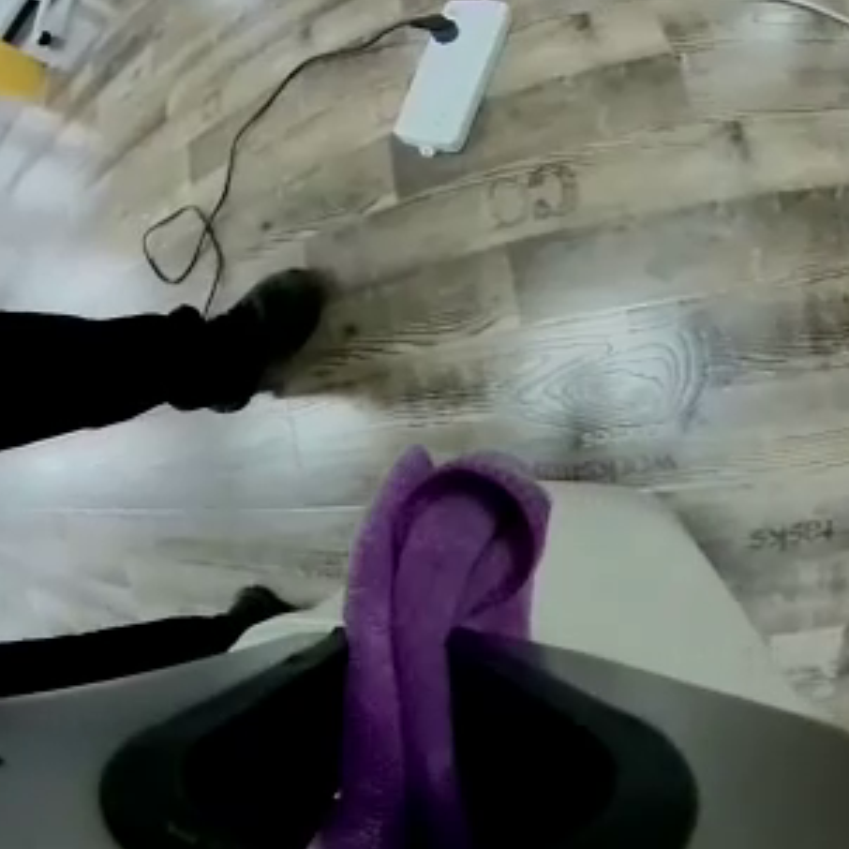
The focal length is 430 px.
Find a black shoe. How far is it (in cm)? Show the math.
Position in the image: (276, 313)
Endpoints: (235, 310), (284, 360)
Apparent span = sqrt((284 - 235)^2 + (360 - 310)^2) = 70 px
True span: about 9.9 cm
Depth = focal length * true span / apparent span = 430 * 9.9 / 70 = 60.8 cm
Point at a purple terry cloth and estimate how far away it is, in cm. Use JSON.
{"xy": [454, 538], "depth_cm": 10.6}
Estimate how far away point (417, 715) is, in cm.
8.9
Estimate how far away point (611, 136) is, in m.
0.405
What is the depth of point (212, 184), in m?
0.660
